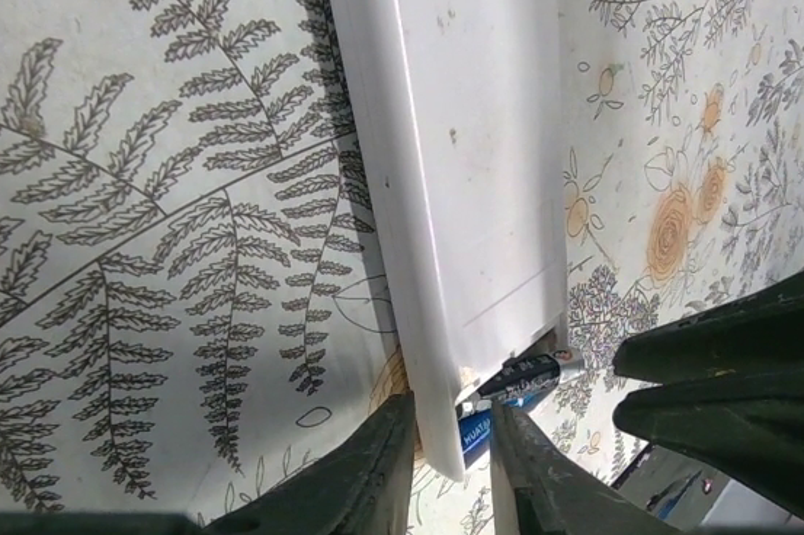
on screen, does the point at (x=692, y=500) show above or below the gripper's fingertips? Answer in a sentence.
In the picture, the point at (x=692, y=500) is below the gripper's fingertips.
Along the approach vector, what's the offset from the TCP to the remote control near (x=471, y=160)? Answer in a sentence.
The axial distance from the jaws to the remote control near (x=471, y=160) is 3.0 centimetres.
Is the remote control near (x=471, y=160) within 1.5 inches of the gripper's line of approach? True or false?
false
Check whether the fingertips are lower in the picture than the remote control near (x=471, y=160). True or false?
True.
